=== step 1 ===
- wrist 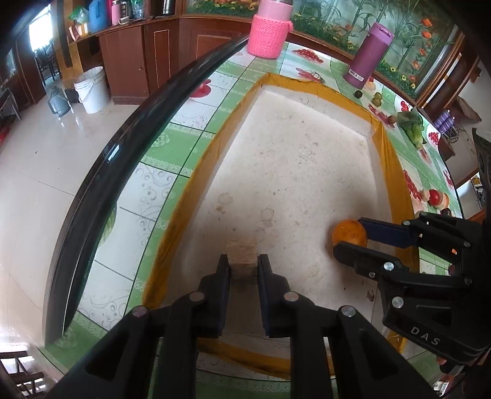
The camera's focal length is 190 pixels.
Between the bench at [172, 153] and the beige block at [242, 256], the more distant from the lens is the bench.
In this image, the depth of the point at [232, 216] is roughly 14.4 centimetres.
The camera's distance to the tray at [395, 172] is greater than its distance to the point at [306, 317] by 9.9 centimetres.
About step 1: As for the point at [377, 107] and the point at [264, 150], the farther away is the point at [377, 107].
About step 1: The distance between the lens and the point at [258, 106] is 20.7 centimetres.
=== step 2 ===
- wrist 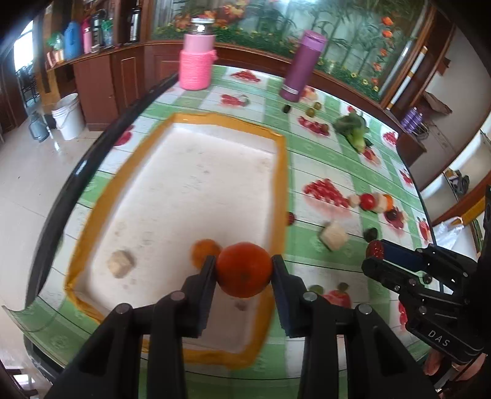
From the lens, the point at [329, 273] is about 21.6 centimetres away.
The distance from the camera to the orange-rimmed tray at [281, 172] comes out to 24.2 centimetres.
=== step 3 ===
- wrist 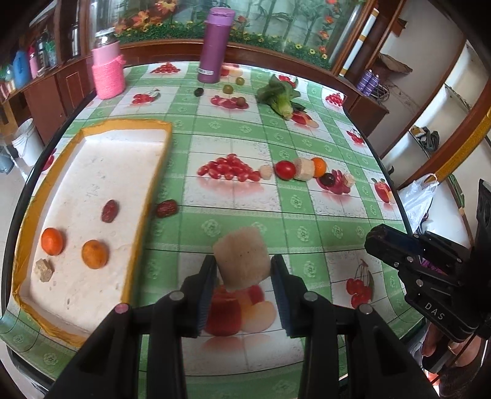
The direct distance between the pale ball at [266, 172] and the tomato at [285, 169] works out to 2.9 centimetres.
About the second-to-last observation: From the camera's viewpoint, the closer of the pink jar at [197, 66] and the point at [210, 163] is the point at [210, 163].
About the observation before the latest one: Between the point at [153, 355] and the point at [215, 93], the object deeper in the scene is the point at [215, 93].
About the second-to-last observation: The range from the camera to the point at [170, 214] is 20.8 centimetres.
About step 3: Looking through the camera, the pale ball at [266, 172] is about 27.3 centimetres away.
